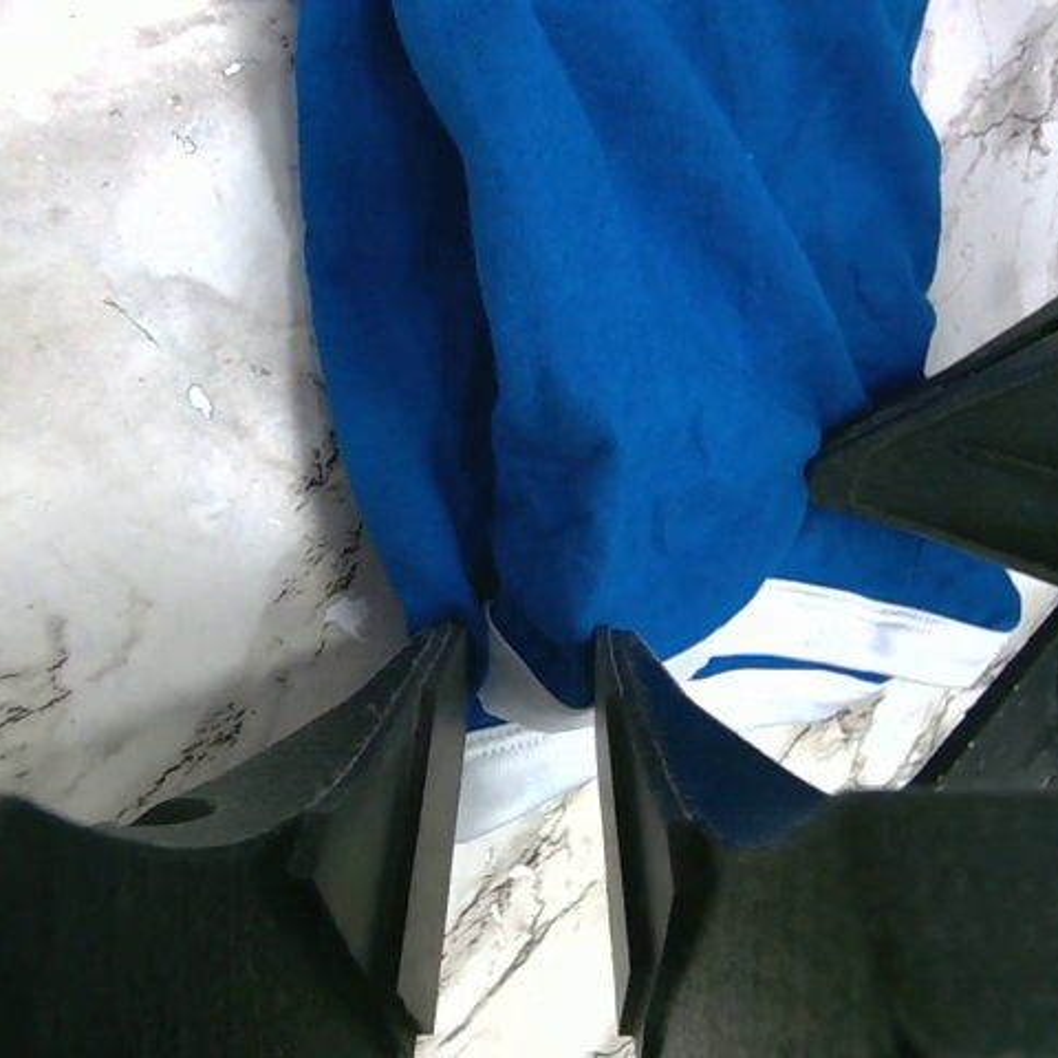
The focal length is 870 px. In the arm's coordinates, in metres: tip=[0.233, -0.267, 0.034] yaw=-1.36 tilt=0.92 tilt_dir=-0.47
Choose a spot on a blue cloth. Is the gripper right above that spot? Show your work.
Blue cloth: at (622, 236)
Spot straight below the gripper: (497, 635)
Offset right in the image ≈ 0.023 m
Offset up in the image ≈ 0.070 m
Image right, in the arm's axes = (cos(yaw), sin(yaw)) = (cos(-1.36), sin(-1.36)) = (0.209, -0.978)
Image up, in the arm's axes = (-sin(yaw), cos(yaw)) = (0.978, 0.209)
Move = offset right × image right + offset up × image up = 0.023 × (0.209, -0.978) + 0.070 × (0.978, 0.209) = (0.073, -0.008) m
Target = tip + move = (0.233, -0.267) + (0.073, -0.008) = (0.306, -0.275) m
Distance to move = √(0.073² + (-0.008)²) = 0.073 m
Lined up (within 0.02 m)? 0.073 ≥ 0.02, so no
